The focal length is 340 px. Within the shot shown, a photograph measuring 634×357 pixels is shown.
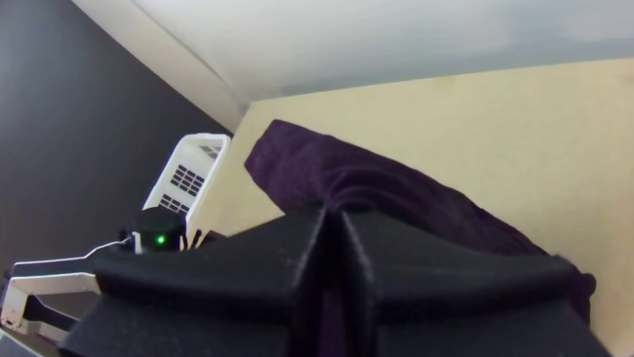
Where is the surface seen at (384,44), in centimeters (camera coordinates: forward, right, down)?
(67.6, 14.7, -28.9)

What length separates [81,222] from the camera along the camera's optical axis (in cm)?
139.2

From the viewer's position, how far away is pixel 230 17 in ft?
2.695

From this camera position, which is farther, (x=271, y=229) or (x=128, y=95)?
(x=128, y=95)

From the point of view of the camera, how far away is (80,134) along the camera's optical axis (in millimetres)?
1349

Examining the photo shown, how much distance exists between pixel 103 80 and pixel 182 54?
58.7 cm

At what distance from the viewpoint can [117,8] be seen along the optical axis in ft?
3.454

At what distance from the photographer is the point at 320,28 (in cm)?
72.0

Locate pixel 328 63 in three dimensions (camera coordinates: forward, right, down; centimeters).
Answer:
(83.7, 2.8, -29.7)

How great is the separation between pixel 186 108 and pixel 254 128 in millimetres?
1043

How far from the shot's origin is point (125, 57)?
1.440 meters

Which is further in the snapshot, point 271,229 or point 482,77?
point 482,77

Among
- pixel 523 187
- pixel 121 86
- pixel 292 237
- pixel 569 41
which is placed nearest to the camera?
pixel 292 237

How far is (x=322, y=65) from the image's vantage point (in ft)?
2.804

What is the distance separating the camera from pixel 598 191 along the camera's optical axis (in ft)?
0.893

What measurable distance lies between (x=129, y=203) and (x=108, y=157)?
0.259 m

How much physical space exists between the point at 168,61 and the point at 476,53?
1.263 metres

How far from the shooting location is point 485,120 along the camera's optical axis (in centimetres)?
42.0

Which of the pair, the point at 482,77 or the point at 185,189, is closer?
the point at 482,77

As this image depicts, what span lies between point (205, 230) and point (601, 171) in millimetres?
774

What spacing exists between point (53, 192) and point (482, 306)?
5.963ft

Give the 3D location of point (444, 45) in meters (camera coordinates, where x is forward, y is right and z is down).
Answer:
(0.597, 0.255, -0.261)

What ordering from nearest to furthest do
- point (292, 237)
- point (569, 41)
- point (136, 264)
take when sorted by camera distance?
point (136, 264) < point (292, 237) < point (569, 41)
